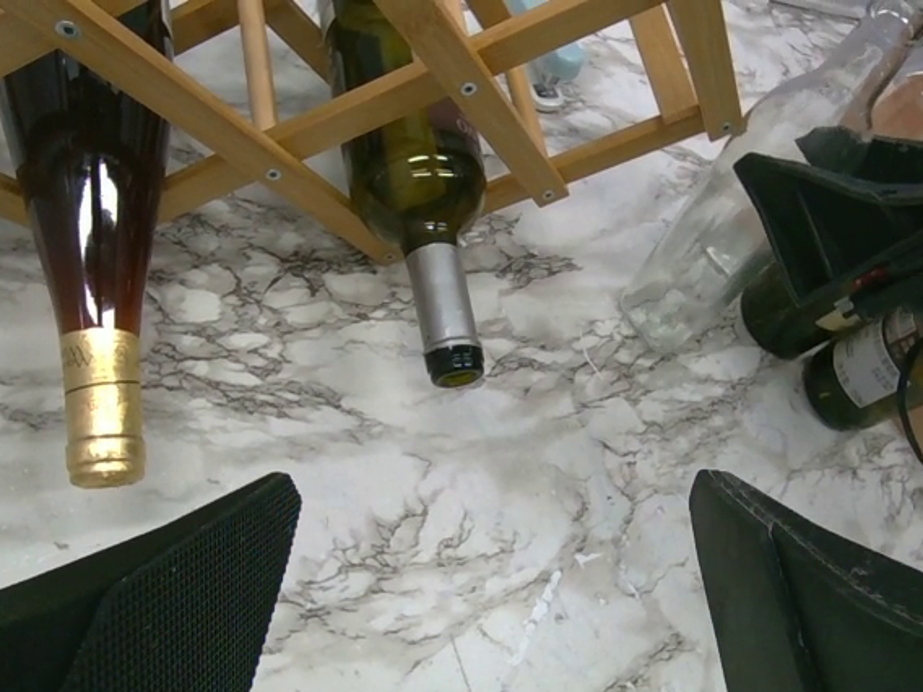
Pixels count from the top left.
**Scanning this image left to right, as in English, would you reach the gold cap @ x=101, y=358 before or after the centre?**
before

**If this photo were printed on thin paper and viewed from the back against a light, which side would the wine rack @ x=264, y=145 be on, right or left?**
right

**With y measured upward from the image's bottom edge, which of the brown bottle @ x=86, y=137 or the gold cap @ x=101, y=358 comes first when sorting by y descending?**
the brown bottle

